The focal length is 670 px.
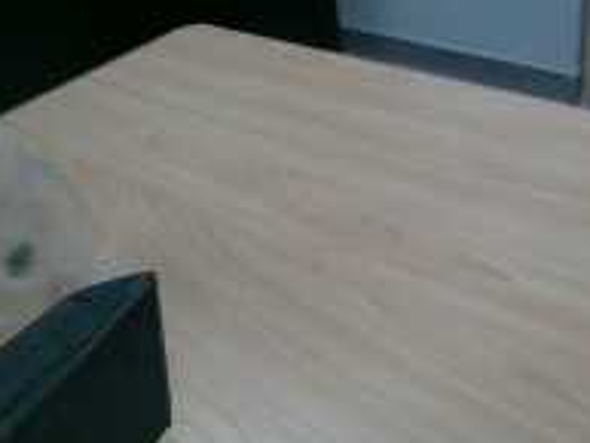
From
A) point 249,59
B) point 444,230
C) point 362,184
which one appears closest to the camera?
point 444,230

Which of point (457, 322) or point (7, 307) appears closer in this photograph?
point (7, 307)

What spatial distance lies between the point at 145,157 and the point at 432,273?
26.2 cm

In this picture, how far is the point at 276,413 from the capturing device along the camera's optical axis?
308 mm

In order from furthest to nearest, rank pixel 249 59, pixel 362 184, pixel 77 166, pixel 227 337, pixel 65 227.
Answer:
1. pixel 249 59
2. pixel 77 166
3. pixel 362 184
4. pixel 227 337
5. pixel 65 227

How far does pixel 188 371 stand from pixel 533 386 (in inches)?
6.69

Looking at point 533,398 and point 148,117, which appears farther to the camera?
point 148,117

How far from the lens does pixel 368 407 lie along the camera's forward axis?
11.77 inches

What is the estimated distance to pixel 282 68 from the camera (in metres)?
0.61

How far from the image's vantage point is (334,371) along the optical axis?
0.32m

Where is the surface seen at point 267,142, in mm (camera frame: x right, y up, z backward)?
(-18, 59, -511)

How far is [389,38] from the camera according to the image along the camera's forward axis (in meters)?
1.87

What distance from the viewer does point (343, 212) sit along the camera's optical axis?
0.42 meters

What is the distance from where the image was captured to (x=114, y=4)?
1635mm

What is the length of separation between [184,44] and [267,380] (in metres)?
0.46

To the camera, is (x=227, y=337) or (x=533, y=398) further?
(x=227, y=337)

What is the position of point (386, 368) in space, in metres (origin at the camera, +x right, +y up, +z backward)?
(0.045, -0.071, -0.315)

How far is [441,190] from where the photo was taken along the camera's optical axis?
16.51 inches

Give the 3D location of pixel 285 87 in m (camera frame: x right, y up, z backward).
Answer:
(-0.005, 0.114, -0.581)

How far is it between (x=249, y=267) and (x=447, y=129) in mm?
185

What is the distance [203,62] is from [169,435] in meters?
0.42

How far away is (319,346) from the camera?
13.20 inches

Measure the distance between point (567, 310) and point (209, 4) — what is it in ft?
5.35
